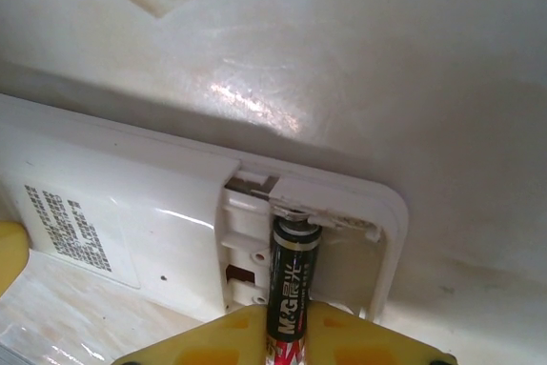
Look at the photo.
The hand-frame displacement from the fingertips to the black-and-copper battery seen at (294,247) is two millimetres to the right, twenty-nine millimetres up and eight millimetres back.
